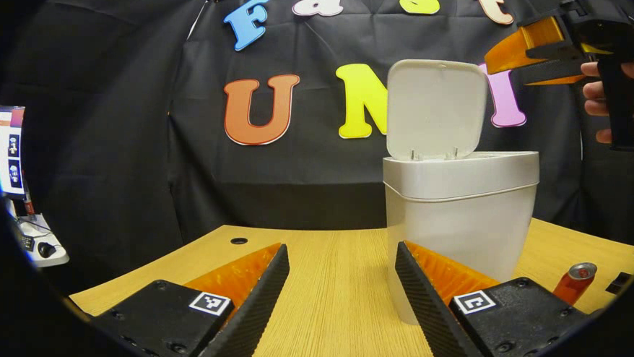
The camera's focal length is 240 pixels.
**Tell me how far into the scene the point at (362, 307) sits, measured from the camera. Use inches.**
13.3 in, roughly.

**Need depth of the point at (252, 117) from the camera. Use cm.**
It's roughly 78.2 cm from the lens.

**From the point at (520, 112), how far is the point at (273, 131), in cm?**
Best guess: 92.2 cm.

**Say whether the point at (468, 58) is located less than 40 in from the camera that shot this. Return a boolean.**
True

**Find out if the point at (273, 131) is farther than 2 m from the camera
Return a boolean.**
False

